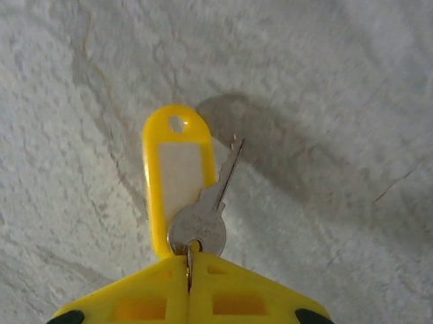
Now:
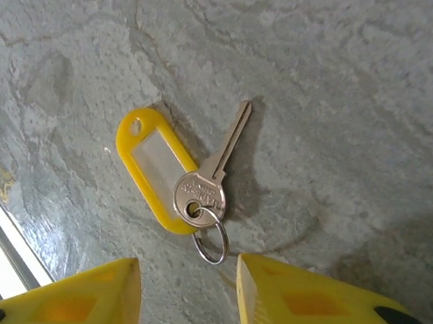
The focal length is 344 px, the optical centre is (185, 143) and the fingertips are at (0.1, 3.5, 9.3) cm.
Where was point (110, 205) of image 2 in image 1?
[22, 242]
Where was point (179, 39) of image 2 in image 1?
[139, 92]
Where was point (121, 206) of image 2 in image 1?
[38, 245]
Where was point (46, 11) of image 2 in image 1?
out of view
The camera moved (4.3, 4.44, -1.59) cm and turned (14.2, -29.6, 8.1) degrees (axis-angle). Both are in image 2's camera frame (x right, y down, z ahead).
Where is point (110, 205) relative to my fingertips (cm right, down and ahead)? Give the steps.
Same point in image 1: (22, 242)
Lens distortion: small
Without the rotation = (22, 242) rotated by (-14.2, 29.6, -8.1) degrees = (226, 341)
Shift in y = 341 - 205 = 136 px
Pixels from centre = 341 - 143 = 198 px
Depth = (focal length * move down - pixels from centre * move ahead) / shift = (344 * 4.44 - 198 * (-1.59)) / 136 = (1527.36 - (-314.82)) / 136 = 1842.18 / 136 = 13.5 cm
Right of the camera = (x - centre x) * depth / focal length = (110 - 185) * 13.5 / 344 = -2.9 cm
Down from the camera = (y - centre y) * depth / focal length = (205 - 143) * 13.5 / 344 = 2.4 cm
Offset = (right, down, depth) - fingertips = (-2.9, 2.4, 13.5) - (0.1, 3.5, 9.3) = (-3.0, -1.1, 4.2) cm
Would closing now pinch that exact spot? no
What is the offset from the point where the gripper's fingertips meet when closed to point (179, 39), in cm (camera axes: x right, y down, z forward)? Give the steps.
Same point in image 1: (139, 92)
Lens distortion: small
Without the rotation = (139, 92) rotated by (-14.2, 29.6, -8.1) degrees = (323, 173)
Shift in x = 323 - 179 = 144 px
Pixels from centre = 323 - 185 = 138 px
Depth = (focal length * move right - pixels from centre * move ahead) / shift = (344 * 4.3 - 138 * (-1.59)) / 144 = (1479.2 - (-219.42)) / 144 = 1698.62 / 144 = 11.8 cm
Right of the camera = (x - centre x) * depth / focal length = (179 - 185) * 11.8 / 344 = -0.2 cm
Down from the camera = (y - centre y) * depth / focal length = (39 - 143) * 11.8 / 344 = -3.6 cm
Offset = (right, down, depth) - fingertips = (-0.2, -3.6, 11.8) - (0.1, 3.5, 9.3) = (-0.3, -7.1, 2.5) cm
Would closing now pinch that exact spot? no
